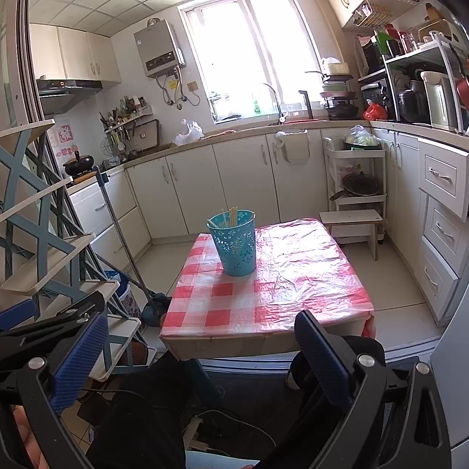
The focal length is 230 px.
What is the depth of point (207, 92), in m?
1.732
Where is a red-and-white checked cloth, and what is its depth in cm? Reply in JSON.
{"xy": [302, 270], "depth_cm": 59.9}
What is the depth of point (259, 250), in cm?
75.9
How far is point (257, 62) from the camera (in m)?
1.503
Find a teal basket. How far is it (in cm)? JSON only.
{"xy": [236, 243], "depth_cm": 60.4}
